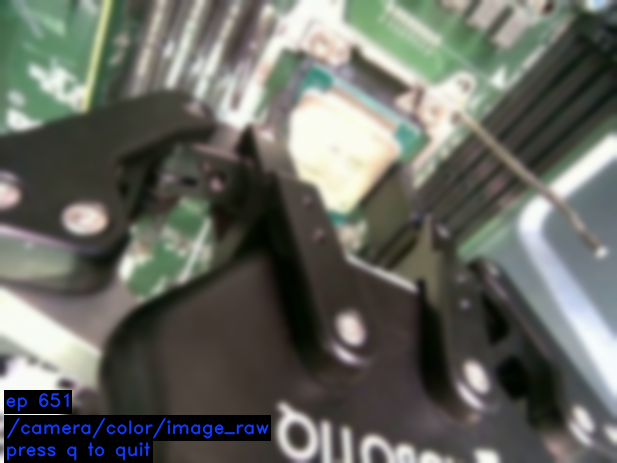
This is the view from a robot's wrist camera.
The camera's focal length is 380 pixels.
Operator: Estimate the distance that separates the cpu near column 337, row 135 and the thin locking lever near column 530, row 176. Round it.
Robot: 7 cm
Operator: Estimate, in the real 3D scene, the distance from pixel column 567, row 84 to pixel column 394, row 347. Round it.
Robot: 12 cm
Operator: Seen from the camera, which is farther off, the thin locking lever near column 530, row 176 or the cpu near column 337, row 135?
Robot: The cpu
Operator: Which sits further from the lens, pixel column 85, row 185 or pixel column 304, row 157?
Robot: Pixel column 304, row 157
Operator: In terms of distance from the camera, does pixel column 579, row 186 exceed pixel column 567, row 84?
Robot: Yes
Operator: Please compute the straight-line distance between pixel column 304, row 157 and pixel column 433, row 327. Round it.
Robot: 9 cm
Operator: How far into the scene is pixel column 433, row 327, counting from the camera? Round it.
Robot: 9 cm
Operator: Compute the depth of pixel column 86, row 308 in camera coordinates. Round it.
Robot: 6 cm
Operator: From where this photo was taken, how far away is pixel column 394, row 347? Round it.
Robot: 8 cm
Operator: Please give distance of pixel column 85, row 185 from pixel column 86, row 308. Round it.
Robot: 2 cm
